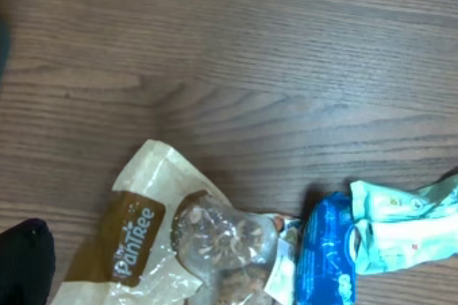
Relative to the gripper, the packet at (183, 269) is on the left.
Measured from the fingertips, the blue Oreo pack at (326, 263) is 27.9 cm away.
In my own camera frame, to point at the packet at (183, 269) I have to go down.
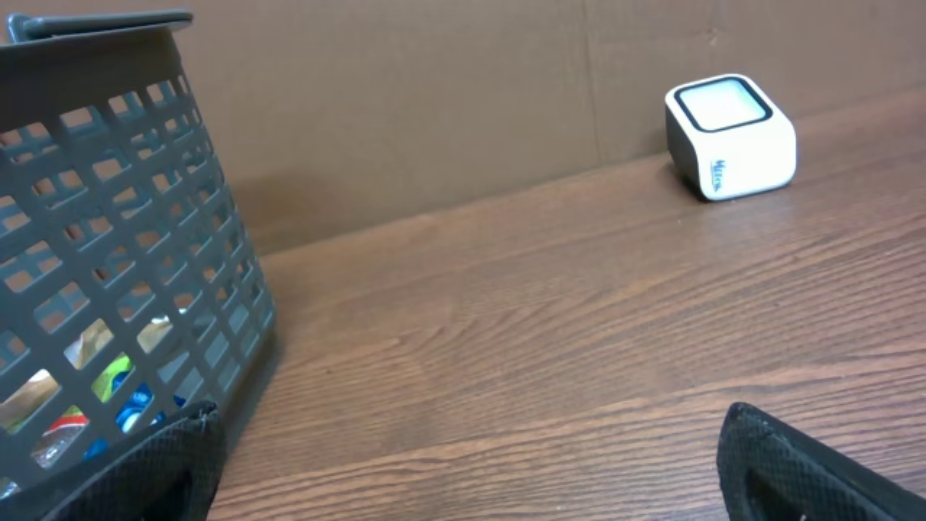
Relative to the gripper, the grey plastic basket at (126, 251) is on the left.
